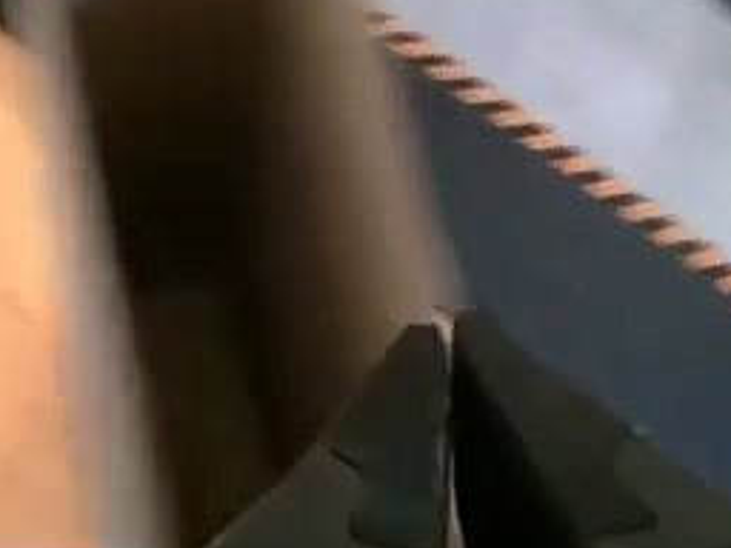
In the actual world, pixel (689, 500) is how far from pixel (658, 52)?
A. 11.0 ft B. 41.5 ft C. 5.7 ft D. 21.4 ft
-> C.
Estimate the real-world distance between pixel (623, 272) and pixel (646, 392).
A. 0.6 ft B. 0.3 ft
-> A.
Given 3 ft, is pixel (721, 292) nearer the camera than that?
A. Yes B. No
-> B.
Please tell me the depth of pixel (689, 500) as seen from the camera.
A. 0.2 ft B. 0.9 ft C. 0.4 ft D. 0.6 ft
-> A.
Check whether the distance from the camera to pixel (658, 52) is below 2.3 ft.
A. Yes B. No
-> B.
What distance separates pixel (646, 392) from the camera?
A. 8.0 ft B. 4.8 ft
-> B.
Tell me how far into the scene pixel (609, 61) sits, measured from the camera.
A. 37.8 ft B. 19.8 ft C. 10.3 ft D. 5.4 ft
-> D.
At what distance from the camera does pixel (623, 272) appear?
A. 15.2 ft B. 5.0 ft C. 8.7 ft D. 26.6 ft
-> B.
